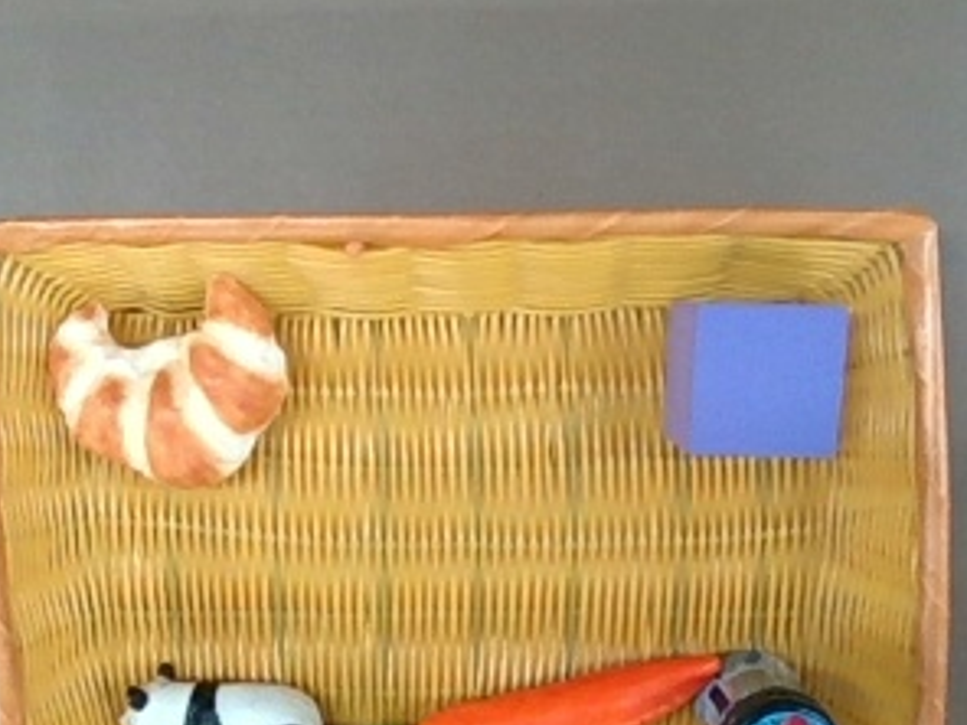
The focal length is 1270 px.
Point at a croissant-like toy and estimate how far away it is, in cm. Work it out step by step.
Pixel: (181, 406)
Endpoints: (64, 417), (286, 362)
Apparent size = √((286 - 64)² + (417 - 362)²) = 229 px
Physical size ≈ 9.7 cm
Depth = focal length × physical size / apparent size = 1270 × 9.7 / 229 = 53.8 cm
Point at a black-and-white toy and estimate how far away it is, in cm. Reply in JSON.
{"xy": [259, 723], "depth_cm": 56.1}
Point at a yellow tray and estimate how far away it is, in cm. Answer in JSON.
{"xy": [465, 517], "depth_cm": 57.8}
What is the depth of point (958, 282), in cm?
56.3
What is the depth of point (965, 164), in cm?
55.6
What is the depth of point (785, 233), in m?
0.504
